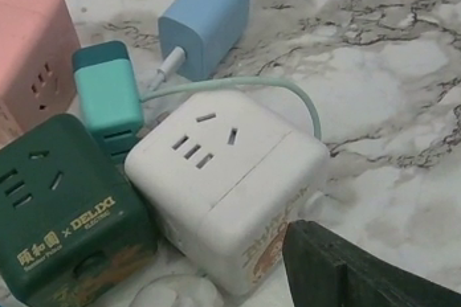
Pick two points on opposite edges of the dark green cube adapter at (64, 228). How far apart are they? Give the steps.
Real size ≈ 7.2 cm
Edges: (9, 145), (106, 290)
Size in pixels = √((106 − 9)² + (290 − 145)²) = 174 px
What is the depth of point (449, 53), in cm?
26.9
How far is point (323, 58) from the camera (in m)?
0.275
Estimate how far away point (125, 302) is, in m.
0.229
